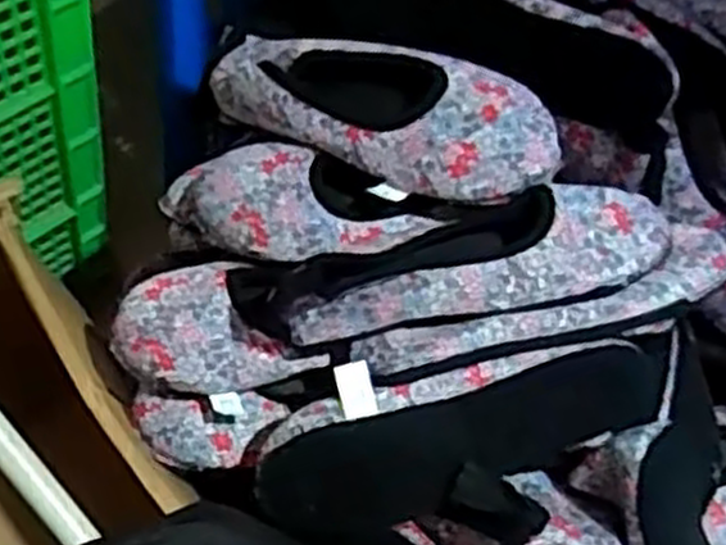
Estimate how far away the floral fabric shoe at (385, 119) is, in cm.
69.6
